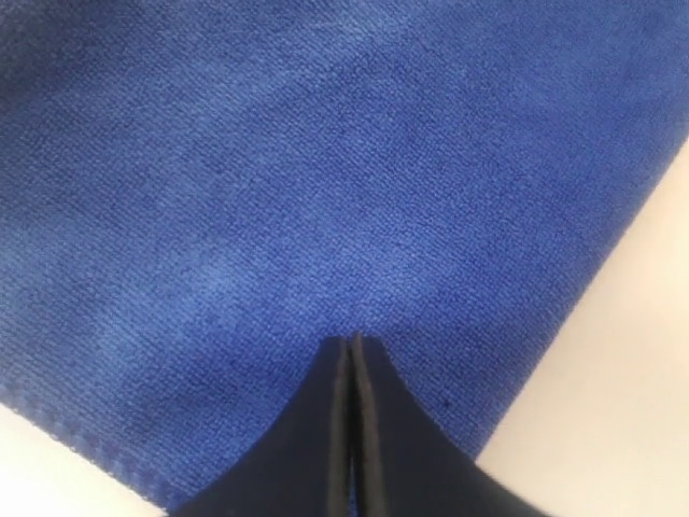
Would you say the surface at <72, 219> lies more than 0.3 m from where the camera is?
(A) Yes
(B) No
(B)
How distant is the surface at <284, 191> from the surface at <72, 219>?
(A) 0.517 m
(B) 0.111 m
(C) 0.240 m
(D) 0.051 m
(D)
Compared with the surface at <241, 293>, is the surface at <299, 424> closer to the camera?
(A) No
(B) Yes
(B)
